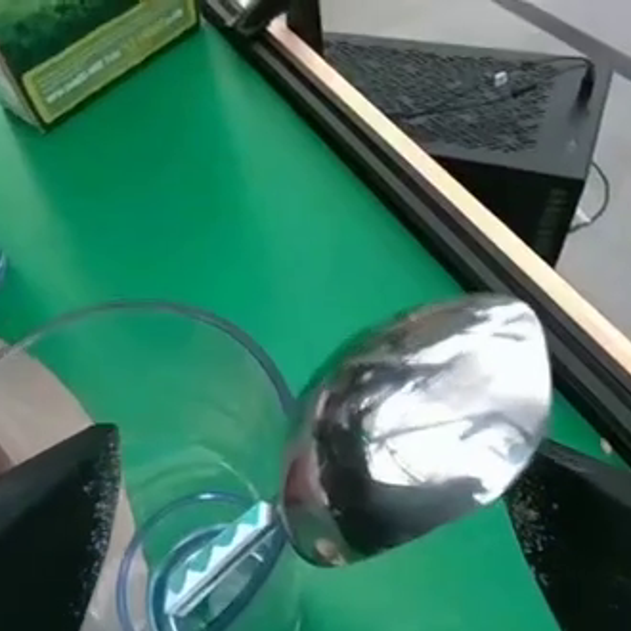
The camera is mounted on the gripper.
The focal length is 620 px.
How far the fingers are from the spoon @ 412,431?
22 millimeters
